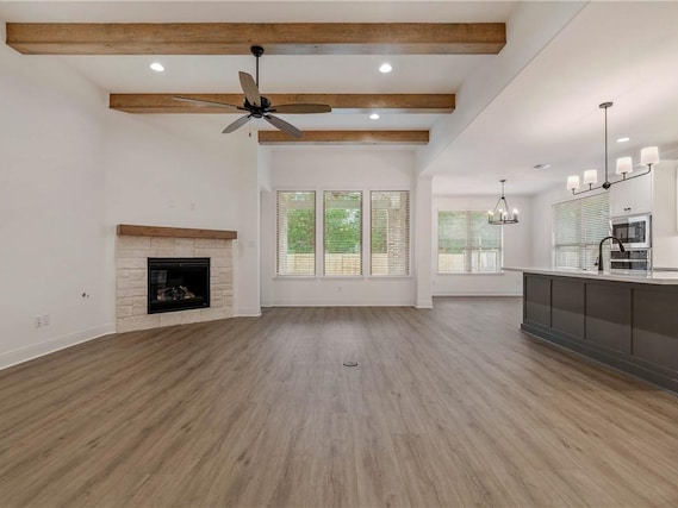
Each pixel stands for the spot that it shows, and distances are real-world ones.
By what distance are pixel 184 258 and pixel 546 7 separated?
5662 mm

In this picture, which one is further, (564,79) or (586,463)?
(564,79)

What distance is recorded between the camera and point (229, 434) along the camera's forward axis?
210 centimetres

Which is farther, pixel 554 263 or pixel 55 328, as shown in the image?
pixel 554 263

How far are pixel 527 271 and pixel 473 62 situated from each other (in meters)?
2.97

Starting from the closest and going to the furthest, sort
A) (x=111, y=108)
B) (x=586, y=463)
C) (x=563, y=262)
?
(x=586, y=463), (x=111, y=108), (x=563, y=262)

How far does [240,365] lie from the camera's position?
3403 mm

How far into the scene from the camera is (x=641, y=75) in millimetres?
2869

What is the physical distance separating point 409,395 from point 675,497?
1.54 meters

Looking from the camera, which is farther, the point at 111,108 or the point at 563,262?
the point at 563,262

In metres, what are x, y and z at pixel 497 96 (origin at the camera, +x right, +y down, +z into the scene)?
(1.68, -1.66, 3.32)

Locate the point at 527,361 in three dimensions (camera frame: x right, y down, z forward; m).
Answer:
(2.07, 1.18, 3.43)

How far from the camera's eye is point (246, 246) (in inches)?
243

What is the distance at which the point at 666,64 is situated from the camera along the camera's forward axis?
2689mm

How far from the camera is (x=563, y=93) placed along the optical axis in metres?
3.20

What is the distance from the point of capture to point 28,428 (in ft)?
7.32

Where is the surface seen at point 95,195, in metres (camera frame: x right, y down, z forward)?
(-3.36, -0.81, 4.61)

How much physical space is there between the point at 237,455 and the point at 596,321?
12.6ft

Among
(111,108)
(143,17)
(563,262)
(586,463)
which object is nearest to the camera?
(586,463)

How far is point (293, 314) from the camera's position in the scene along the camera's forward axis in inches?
248

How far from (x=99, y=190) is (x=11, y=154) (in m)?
1.25

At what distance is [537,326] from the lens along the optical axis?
4473 mm

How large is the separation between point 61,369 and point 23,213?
5.57 feet
